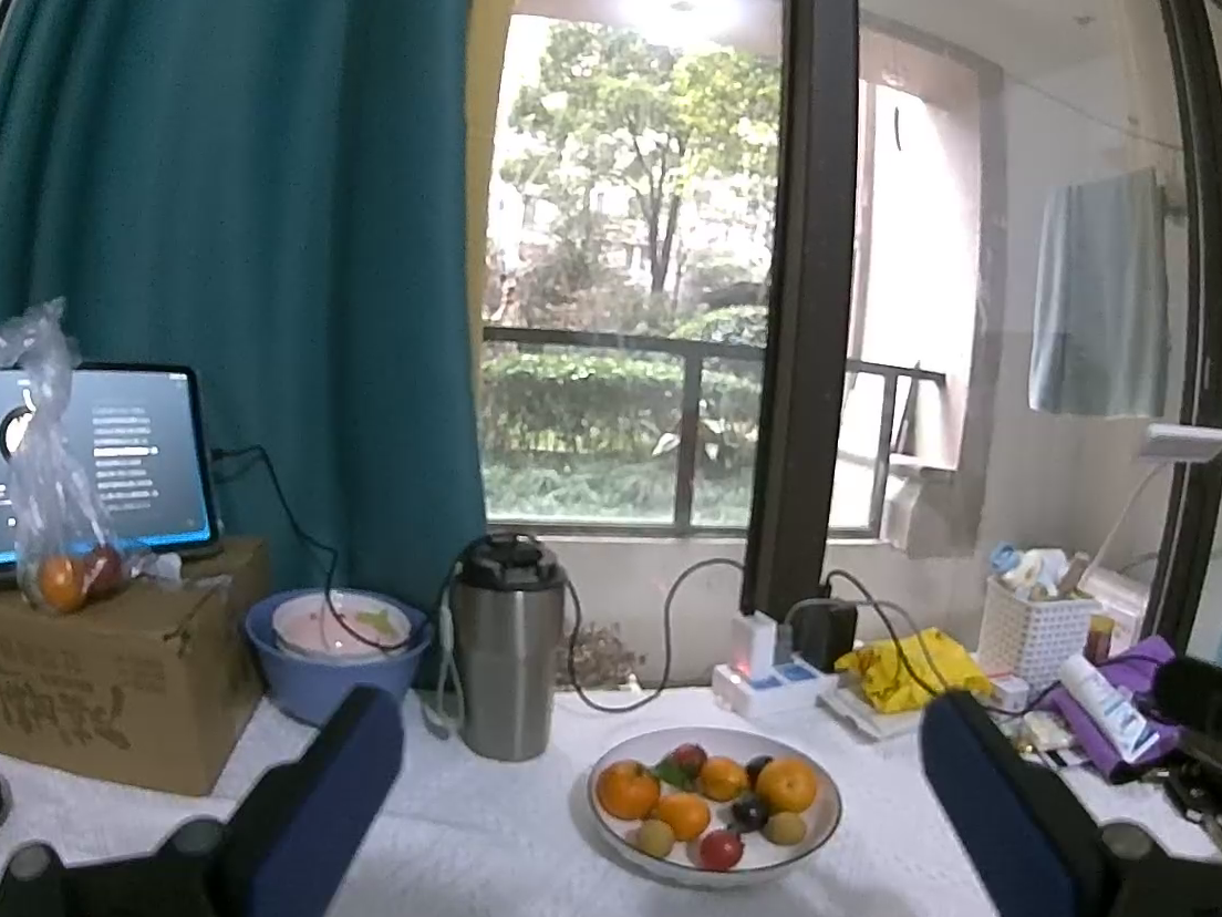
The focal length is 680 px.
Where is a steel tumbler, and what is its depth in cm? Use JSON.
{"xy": [507, 661], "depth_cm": 48.5}
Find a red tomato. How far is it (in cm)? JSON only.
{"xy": [720, 849], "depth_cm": 38.6}
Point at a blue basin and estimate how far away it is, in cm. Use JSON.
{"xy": [335, 672], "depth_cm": 46.0}
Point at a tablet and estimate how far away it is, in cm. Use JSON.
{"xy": [109, 462], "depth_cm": 41.8}
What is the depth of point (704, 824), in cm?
41.5
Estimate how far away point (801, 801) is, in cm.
43.7
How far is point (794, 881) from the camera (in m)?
0.387
